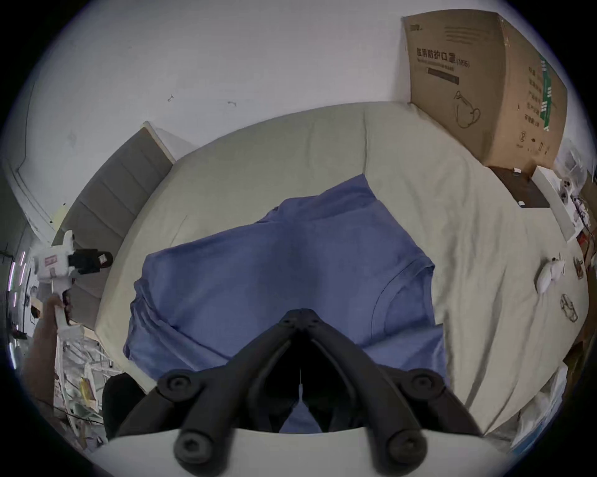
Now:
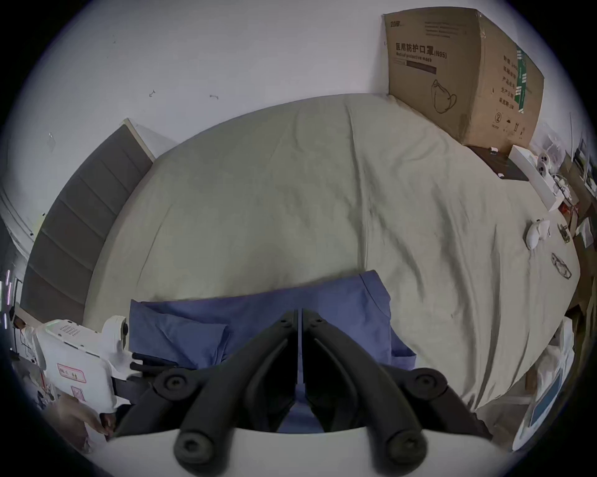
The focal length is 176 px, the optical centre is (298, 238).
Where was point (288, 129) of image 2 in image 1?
[303, 141]
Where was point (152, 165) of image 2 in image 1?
[172, 167]
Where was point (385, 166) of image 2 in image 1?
[396, 191]
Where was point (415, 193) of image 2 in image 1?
[424, 224]
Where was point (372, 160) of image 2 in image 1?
[384, 183]
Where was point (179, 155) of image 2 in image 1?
[198, 160]
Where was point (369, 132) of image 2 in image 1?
[385, 148]
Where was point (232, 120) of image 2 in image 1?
[251, 126]
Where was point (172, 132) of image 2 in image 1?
[193, 135]
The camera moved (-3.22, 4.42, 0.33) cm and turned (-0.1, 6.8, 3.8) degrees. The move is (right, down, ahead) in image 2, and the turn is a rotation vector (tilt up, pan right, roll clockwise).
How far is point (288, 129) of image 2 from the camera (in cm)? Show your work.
Match in image 1: (303, 141)
Lens distortion: too large to triangulate
Estimated depth ≈ 49.7 cm
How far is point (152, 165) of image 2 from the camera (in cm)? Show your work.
Match in image 1: (172, 167)
Lens distortion: too large to triangulate
Estimated depth ≈ 79.8 cm
